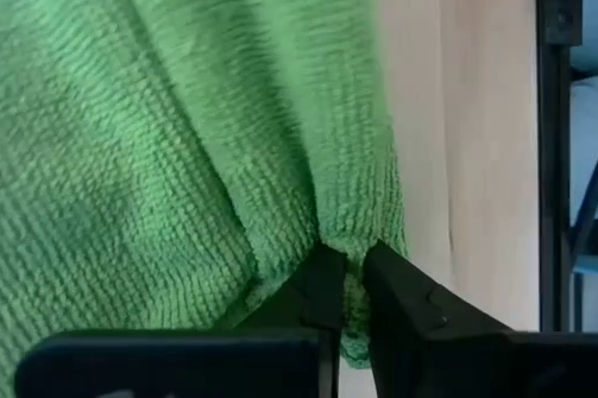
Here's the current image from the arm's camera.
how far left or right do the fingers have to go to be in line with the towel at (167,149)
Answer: 4.7cm left
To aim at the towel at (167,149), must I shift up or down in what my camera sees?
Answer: up
